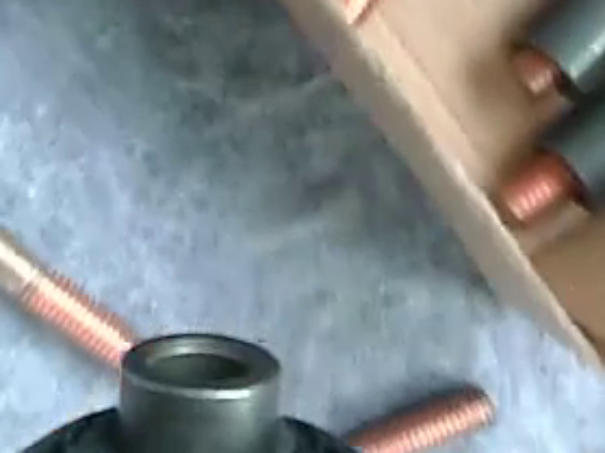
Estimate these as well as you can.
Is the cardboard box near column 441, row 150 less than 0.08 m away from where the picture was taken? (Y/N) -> N.
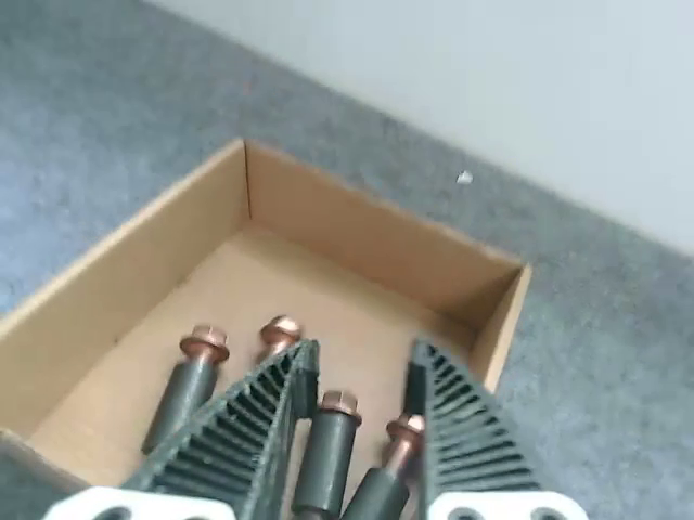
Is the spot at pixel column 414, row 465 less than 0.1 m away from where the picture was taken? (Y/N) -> N.
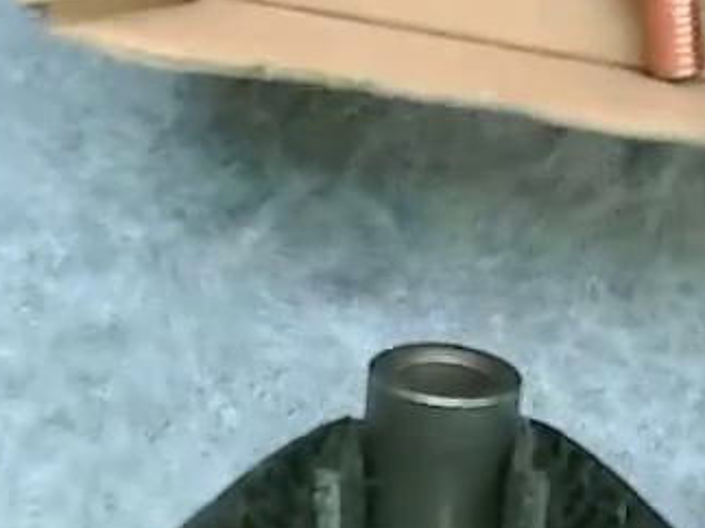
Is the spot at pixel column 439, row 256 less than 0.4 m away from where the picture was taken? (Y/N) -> Y.
